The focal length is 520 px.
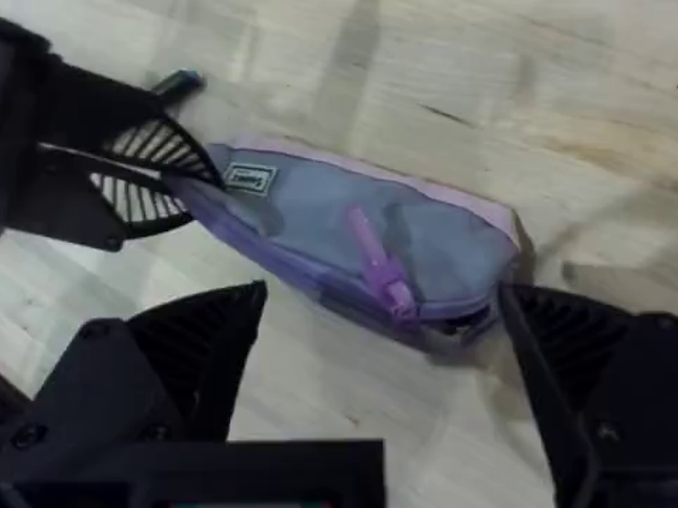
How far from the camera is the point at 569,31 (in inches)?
10.94

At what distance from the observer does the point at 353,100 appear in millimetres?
344

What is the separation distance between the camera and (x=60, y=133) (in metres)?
0.260

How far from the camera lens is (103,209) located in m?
0.277

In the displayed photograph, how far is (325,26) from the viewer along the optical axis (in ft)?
1.156

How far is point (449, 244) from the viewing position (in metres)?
0.248

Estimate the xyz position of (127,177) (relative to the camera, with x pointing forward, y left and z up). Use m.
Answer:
(0.288, 0.114, 0.042)

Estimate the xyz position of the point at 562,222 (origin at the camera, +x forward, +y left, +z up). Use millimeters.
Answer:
(283, -127, 18)

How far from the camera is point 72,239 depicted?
27.7cm

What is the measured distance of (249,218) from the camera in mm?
277

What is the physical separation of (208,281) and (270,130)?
127 millimetres

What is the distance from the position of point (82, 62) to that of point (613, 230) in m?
0.451

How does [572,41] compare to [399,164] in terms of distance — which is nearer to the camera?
[572,41]

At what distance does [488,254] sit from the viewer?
250 millimetres

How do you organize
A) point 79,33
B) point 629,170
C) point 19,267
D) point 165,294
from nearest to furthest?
point 629,170 → point 165,294 → point 79,33 → point 19,267

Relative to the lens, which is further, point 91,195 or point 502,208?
point 502,208

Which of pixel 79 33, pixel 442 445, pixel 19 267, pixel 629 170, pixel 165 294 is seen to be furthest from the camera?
pixel 19 267

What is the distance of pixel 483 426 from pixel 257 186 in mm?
198

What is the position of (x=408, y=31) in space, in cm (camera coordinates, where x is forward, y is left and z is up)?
(32.4, -4.5, 14.2)

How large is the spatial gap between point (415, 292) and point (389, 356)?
11.2 cm

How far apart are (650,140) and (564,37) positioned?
75 millimetres

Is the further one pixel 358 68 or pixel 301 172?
pixel 358 68

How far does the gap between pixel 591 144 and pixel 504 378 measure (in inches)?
5.67
